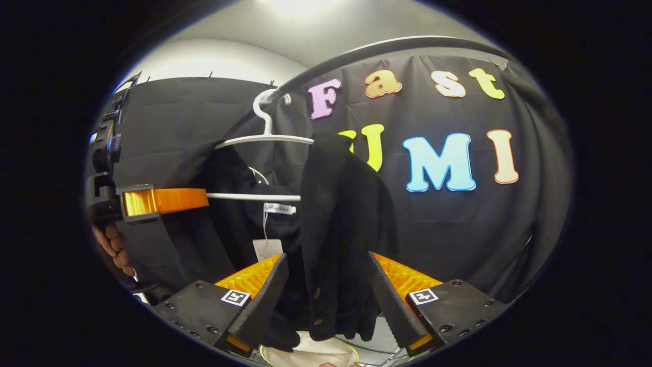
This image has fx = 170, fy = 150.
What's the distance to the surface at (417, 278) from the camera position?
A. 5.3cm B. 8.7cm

B

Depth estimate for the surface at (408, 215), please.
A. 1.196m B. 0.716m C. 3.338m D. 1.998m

B

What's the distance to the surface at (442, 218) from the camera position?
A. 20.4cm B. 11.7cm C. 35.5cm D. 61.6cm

D

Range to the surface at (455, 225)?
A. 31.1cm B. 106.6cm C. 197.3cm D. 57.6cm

D

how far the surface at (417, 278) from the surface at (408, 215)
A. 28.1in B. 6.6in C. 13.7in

A

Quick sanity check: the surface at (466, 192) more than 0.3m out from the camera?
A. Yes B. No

A

